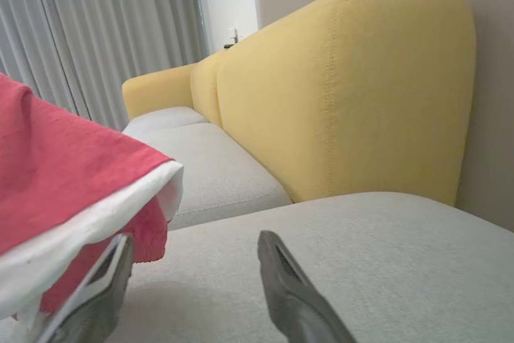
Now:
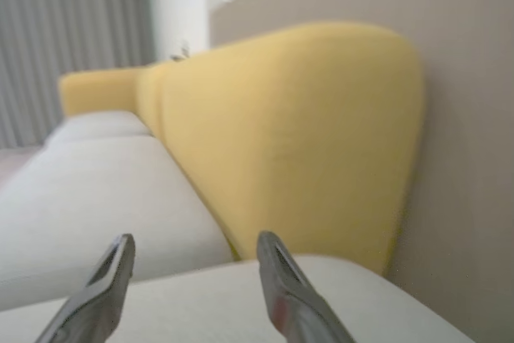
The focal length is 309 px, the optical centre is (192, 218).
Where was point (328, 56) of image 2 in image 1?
[371, 6]
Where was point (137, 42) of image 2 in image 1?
[189, 44]
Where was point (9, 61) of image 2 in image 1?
[77, 75]
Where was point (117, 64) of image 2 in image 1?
[172, 65]
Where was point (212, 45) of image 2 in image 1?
[261, 26]
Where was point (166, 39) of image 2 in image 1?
[217, 34]
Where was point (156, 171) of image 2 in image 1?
[217, 147]
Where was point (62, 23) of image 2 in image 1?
[119, 33]
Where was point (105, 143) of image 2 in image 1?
[168, 132]
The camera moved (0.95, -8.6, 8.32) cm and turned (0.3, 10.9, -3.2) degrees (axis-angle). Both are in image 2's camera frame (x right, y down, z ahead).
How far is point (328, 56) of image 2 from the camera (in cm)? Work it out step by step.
Same point in image 1: (371, 6)
Lens distortion: too large to triangulate
Depth ≈ 45.1 cm
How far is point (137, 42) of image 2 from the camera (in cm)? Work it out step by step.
Same point in image 1: (189, 44)
Lens distortion: small
With the camera's turn undone = (189, 44) rotated by (-0.3, -10.9, 3.2) degrees = (139, 42)
Disparity in x = 139 − 137 = 2 px, too small to triangulate
Depth ≈ 308.1 cm
